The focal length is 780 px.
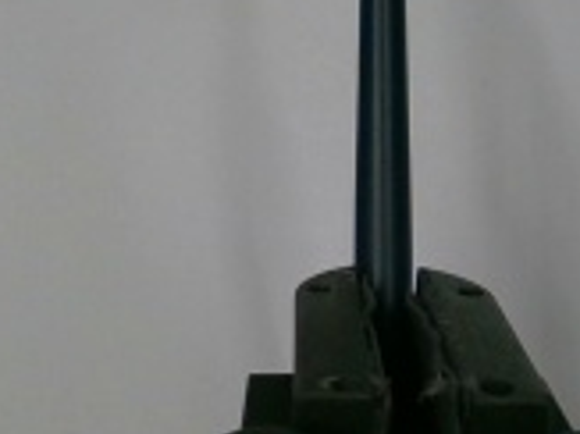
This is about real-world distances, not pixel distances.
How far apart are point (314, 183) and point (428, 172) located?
0.03 metres

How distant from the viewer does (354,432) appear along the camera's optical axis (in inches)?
2.89

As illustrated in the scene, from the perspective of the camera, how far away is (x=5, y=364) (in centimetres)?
19.0

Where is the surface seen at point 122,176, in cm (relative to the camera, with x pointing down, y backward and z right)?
(-1.0, -20.3, -4.3)

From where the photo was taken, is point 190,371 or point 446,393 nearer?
point 446,393

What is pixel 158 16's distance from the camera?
0.22 meters

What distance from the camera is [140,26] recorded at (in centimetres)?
21.8

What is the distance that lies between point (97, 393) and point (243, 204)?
5.8cm

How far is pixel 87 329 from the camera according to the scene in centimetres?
19.0

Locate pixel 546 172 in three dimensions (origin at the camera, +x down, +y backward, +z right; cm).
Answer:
(-1.1, -18.8, 6.2)

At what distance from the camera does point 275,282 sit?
7.39 inches

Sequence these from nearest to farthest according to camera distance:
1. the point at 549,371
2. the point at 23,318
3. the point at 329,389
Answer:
the point at 329,389 < the point at 549,371 < the point at 23,318

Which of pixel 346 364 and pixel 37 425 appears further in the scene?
pixel 37 425

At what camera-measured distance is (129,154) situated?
20.5cm

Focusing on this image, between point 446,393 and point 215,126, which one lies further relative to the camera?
point 215,126

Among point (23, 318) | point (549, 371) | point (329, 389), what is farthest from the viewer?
point (23, 318)

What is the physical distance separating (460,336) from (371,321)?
0.01 m

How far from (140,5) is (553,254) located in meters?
0.13

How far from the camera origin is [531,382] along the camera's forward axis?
7.4 cm

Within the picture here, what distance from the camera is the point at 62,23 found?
0.22m

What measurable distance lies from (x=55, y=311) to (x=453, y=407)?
14.1 cm

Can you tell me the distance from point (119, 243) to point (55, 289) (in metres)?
0.02

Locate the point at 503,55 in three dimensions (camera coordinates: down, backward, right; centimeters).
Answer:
(-4.1, -20.0, 5.5)
